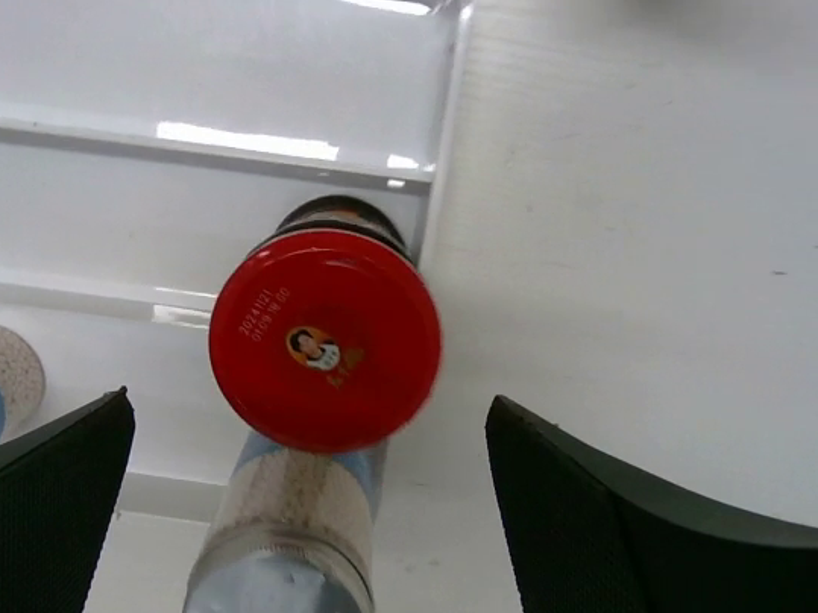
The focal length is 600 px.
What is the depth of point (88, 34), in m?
0.267
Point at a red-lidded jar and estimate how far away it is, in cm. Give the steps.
Pixel: (324, 337)
Edge pixels: (272, 235), (375, 442)
Size in the image = √((375 − 272)² + (442 − 235)²) = 231 px
Actual size ≈ 6.6 cm
Depth = focal length × actual size ÷ size in the image = 600 × 6.6 ÷ 231 = 17.1 cm
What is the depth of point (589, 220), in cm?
28.7
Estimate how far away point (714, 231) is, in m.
0.285
